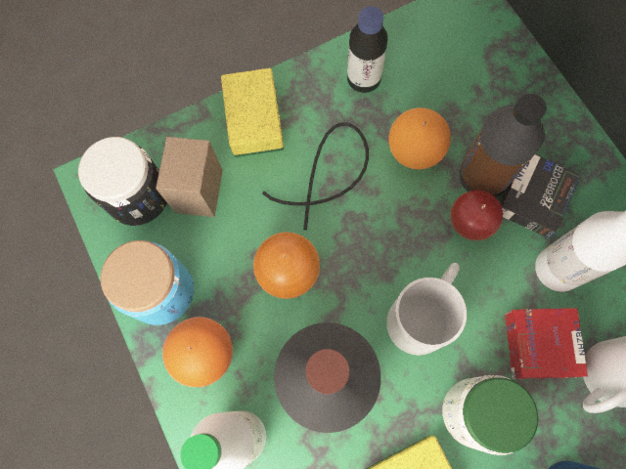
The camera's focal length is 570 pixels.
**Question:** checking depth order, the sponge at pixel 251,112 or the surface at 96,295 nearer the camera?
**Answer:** The sponge at pixel 251,112.

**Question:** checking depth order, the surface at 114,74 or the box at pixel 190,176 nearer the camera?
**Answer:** The box at pixel 190,176.

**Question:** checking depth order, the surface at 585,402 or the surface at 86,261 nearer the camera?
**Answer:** The surface at 585,402.

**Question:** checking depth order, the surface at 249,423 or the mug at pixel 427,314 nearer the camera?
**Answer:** The surface at 249,423.

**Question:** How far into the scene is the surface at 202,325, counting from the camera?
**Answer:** Around 25.5 in.

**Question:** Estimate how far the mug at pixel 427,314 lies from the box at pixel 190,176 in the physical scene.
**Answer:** Around 13.2 in.

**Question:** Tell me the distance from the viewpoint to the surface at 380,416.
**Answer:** Around 26.6 in.

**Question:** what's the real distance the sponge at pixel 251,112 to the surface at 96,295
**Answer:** Around 41.5 in.

